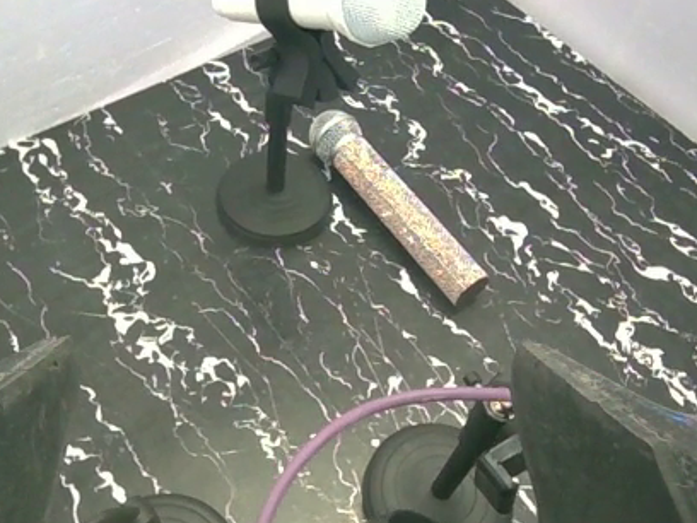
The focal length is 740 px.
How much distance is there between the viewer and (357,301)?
65.6 cm

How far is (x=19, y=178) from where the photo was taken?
2.263 feet

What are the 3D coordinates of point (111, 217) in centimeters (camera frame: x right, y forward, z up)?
(-22.0, 67.6, 4.0)

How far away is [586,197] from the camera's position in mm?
760

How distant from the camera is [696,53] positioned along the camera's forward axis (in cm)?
80.8

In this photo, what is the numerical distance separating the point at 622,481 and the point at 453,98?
75.4 cm

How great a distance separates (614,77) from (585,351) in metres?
0.376

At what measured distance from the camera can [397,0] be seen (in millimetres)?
423

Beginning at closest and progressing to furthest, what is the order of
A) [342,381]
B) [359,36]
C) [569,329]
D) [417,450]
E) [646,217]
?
1. [359,36]
2. [417,450]
3. [342,381]
4. [569,329]
5. [646,217]

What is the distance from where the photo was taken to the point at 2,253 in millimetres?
639

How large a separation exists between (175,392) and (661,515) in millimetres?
531

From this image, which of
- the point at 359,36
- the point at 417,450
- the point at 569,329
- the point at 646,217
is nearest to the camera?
the point at 359,36

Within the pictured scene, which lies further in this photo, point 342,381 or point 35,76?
point 35,76

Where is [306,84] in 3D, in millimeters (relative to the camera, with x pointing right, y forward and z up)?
(-30, 523, 124)

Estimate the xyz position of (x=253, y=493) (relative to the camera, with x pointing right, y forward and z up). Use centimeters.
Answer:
(-7.1, 54.8, -17.3)

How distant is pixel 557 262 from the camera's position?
706 millimetres

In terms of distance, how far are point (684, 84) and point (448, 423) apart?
0.494 metres

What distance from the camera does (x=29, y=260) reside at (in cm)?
63.9

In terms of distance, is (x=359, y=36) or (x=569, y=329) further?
(x=569, y=329)

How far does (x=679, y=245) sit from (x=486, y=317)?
0.730 feet

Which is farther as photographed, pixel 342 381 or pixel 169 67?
pixel 169 67

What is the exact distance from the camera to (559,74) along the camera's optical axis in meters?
0.866

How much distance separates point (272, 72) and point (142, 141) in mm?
235
